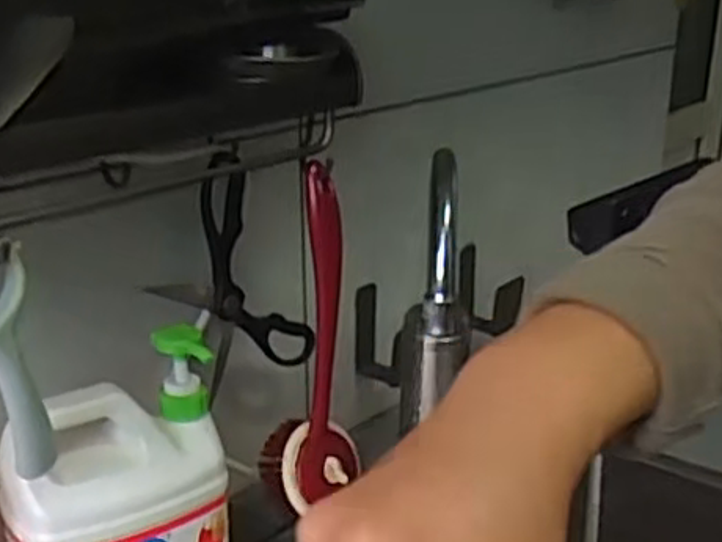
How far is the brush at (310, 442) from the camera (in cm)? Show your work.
Edges: (310, 158), (308, 510)
Actual span across the view ≈ 25.9 cm
Span in pixels = √((310 - 308)² + (510 - 158)²) = 352 px
Focal length ≈ 960 px
Distance = focal length × actual span / span in pixels = 960 × 25.9 / 352 = 70.6 cm
